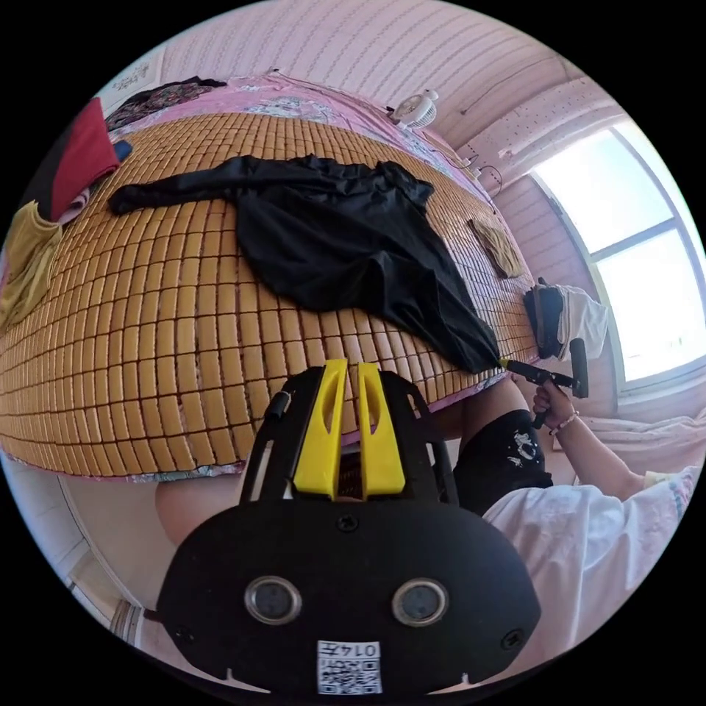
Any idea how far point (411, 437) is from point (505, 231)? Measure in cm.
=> 124.4
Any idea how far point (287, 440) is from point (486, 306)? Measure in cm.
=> 52.7
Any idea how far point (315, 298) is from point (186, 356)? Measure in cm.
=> 15.5
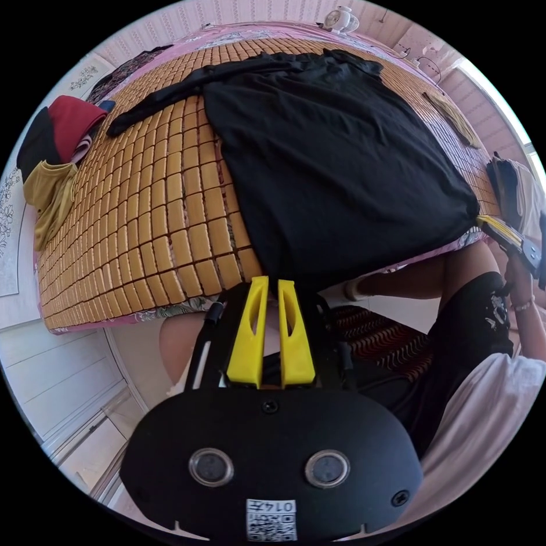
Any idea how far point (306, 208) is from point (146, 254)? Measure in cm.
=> 18.4
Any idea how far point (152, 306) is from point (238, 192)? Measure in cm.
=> 16.6
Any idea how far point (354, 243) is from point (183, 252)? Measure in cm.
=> 18.2
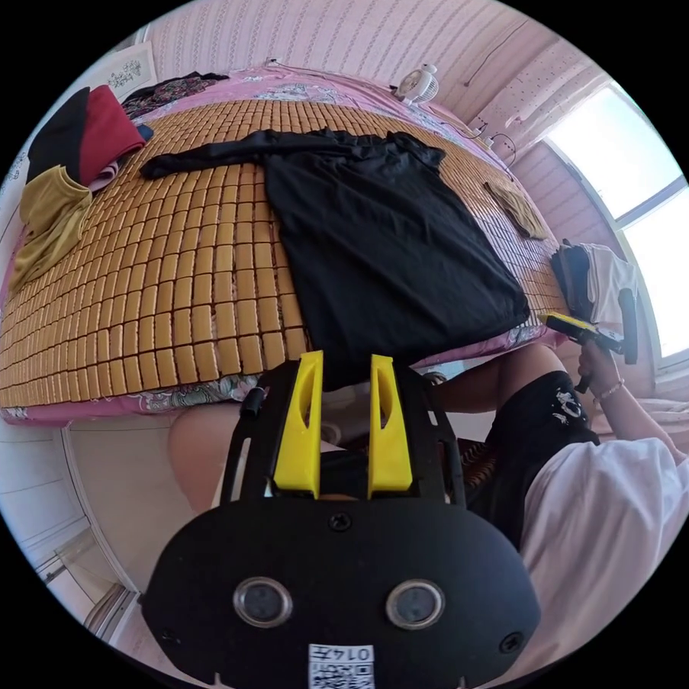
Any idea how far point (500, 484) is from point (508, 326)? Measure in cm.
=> 26.7
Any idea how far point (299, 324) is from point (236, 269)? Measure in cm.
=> 9.6
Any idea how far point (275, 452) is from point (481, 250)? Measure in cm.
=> 44.8
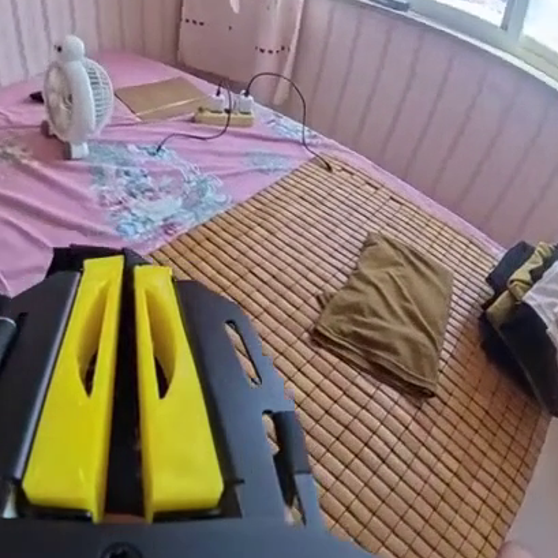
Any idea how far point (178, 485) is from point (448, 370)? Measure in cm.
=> 71.5
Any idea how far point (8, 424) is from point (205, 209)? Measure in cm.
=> 79.5
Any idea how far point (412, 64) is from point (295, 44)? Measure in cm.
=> 49.2
